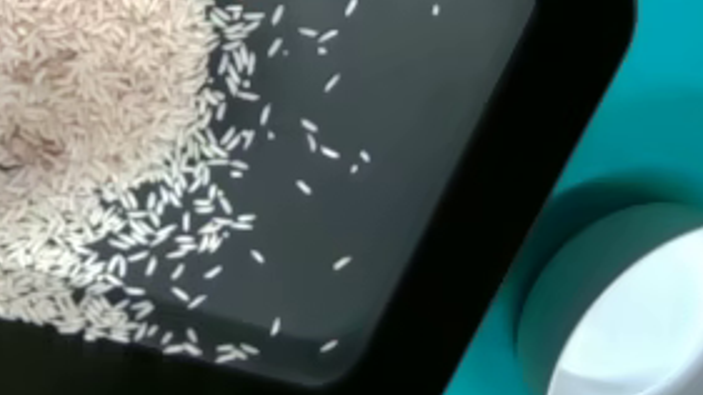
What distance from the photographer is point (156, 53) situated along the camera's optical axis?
0.236 metres

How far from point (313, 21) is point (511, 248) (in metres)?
0.095

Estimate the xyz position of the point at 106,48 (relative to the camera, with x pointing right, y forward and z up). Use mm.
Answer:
(-70, 232, 43)

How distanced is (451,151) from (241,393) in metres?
0.110

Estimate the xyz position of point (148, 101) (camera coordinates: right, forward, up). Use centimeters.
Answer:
(-6.0, 24.1, 2.9)

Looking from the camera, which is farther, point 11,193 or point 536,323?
point 536,323

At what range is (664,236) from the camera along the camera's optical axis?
0.266 m

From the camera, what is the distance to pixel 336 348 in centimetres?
29.6

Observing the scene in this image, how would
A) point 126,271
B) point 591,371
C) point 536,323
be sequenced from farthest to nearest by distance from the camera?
1. point 591,371
2. point 536,323
3. point 126,271

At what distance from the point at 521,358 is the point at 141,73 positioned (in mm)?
170

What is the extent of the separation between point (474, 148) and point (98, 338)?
13.9 centimetres

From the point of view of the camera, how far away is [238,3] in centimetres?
23.8

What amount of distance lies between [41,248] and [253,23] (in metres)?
0.094

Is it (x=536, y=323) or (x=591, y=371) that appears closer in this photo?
(x=536, y=323)

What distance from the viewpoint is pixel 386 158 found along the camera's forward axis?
0.891 feet

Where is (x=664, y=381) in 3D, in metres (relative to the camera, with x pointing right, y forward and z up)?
(0.131, 0.340, -0.076)

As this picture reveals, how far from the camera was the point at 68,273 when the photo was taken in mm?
256

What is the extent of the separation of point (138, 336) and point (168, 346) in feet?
0.036

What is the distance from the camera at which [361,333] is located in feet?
0.971

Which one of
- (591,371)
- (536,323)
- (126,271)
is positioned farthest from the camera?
(591,371)

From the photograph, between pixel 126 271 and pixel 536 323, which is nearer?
pixel 126 271

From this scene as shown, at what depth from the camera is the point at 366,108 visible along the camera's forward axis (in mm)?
263

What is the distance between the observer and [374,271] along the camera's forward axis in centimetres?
28.8
